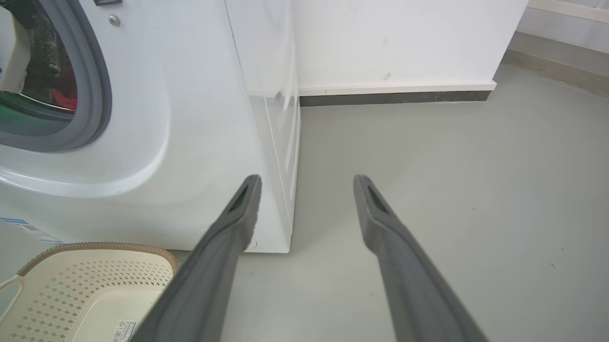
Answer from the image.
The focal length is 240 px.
Estimate the distance from the camera to the dark baseboard at pixel column 395, row 97. Use centimetres.
85.8

Which is the more faraway one, the surface at column 147, row 147 or the surface at column 564, row 121?
surface at column 564, row 121

What's the depth of the surface at column 78, row 138 in this frame? Use centimetres.
29.1

The surface at column 286, row 259 and the surface at column 540, row 151: how much farther off is the second one? Use centimetres.
15.3

Compute the depth of the surface at column 259, row 93 in camera coordinates. Use centimetres.
25.7

Is the separation between the surface at column 453, row 44 and the camera under 100 cm? Yes or no?
Yes.

